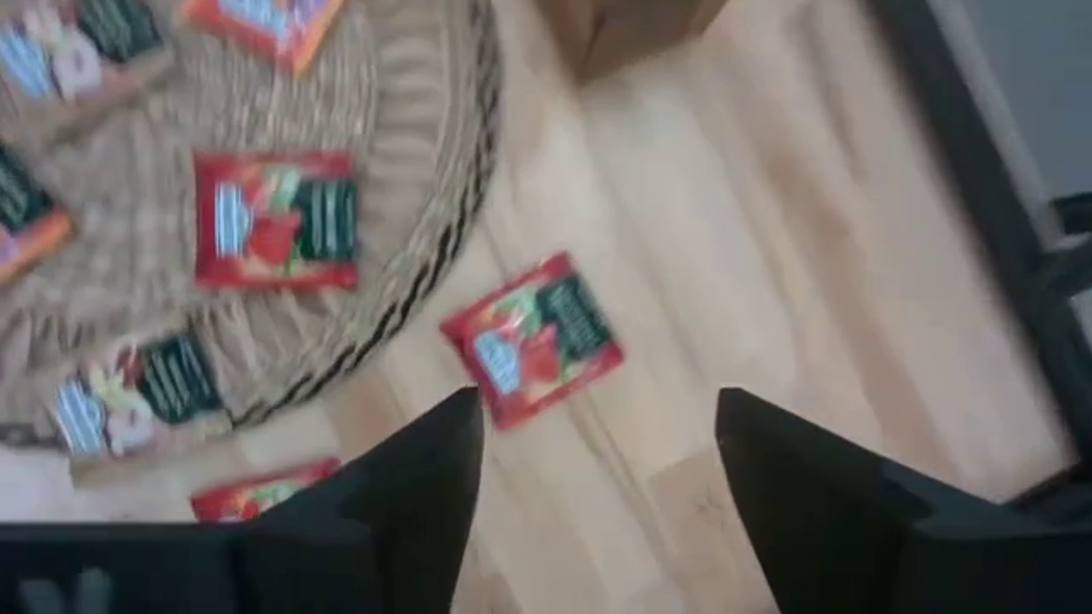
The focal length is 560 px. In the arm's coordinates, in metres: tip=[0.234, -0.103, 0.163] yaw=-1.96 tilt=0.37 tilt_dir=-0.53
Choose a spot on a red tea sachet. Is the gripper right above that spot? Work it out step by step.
Red tea sachet: at (533, 340)
Spot straight below the gripper: (549, 348)
Gap right in the picture ~ -0.008 m
Gap up in the picture ~ 0.004 m
Picture right, in the arm's axes = (cos(yaw), sin(yaw)) = (cos(-1.96), sin(-1.96)) = (-0.379, -0.925)
Picture up, in the arm's axes = (-sin(yaw), cos(yaw)) = (0.925, -0.379)
Move = gap right * picture right + gap up * picture up = -0.008 * (-0.379, -0.925) + 0.004 * (0.925, -0.379) = (0.007, 0.006) m
Target = tip + move = (0.234, -0.103) + (0.007, 0.006) = (0.241, -0.097) m
Distance to move = sqrt(0.007**2 + 0.006**2) = 0.009 m
Lined up (within 0.02 m)? 0.009 < 0.02, so yes
